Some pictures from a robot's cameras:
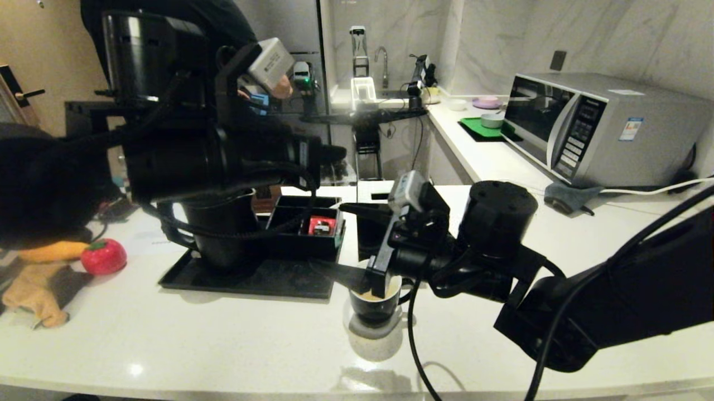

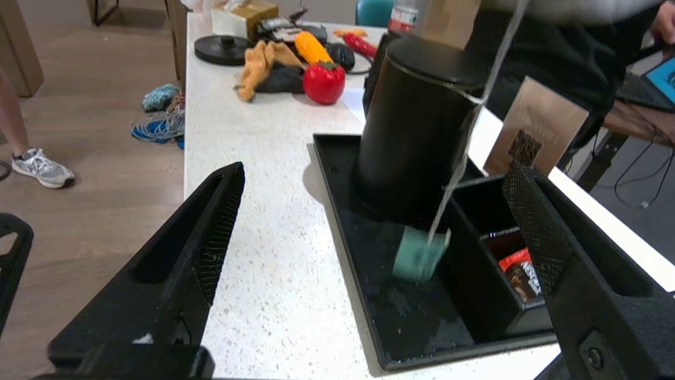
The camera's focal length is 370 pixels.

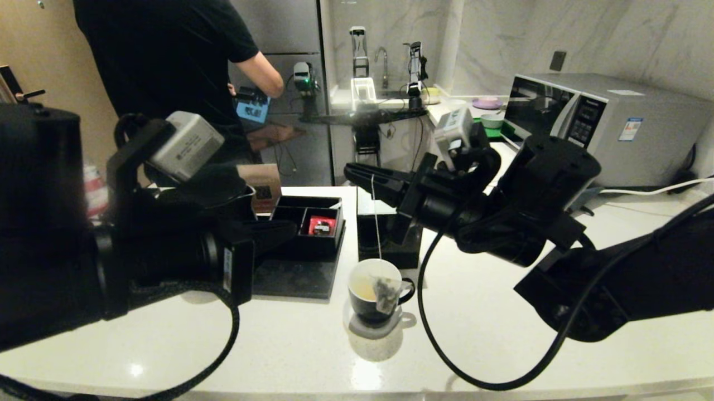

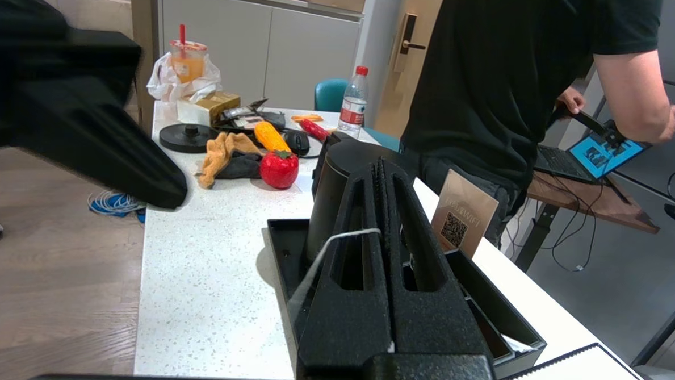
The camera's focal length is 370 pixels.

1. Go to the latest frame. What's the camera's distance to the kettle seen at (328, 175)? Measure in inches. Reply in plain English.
17.7 in, roughly.
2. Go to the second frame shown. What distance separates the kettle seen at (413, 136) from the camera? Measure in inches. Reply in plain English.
It's roughly 15.2 in from the lens.
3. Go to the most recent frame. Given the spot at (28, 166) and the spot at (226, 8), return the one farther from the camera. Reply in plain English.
The more distant is the spot at (28, 166).
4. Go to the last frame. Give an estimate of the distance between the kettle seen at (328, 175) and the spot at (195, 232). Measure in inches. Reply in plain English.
Estimated: 10.8 in.
